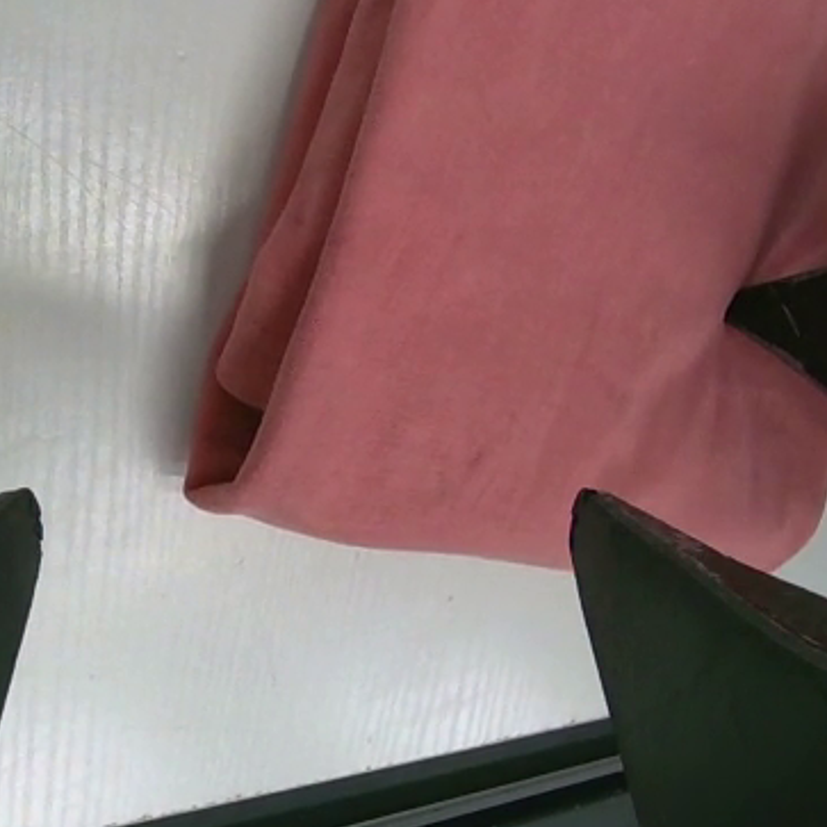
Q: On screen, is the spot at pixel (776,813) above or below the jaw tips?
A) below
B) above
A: A
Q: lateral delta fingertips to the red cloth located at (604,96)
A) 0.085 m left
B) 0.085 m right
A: B
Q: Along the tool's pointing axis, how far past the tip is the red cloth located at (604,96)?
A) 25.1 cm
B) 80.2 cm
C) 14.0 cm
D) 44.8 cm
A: C
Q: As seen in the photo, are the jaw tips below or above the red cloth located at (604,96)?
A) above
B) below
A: B
